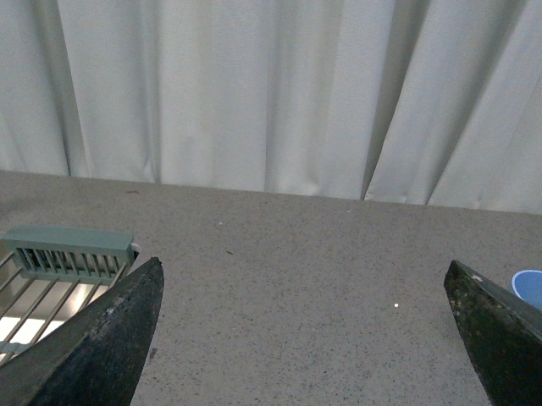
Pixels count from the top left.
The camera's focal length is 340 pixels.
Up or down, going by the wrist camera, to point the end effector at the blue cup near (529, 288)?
Down

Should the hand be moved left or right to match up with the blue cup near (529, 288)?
Right

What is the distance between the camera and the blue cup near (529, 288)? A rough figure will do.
About 0.35m

